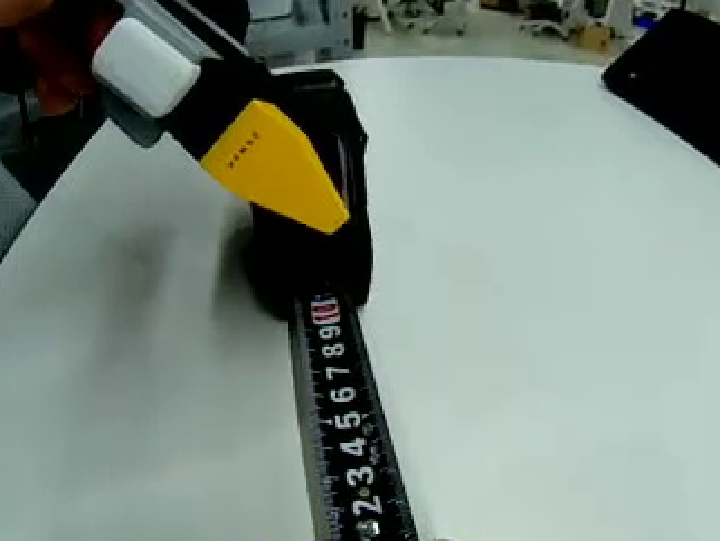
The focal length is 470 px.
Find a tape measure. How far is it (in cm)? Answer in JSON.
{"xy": [374, 539], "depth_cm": 11.1}
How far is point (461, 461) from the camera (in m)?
0.150
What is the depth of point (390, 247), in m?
0.231
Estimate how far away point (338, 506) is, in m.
0.117
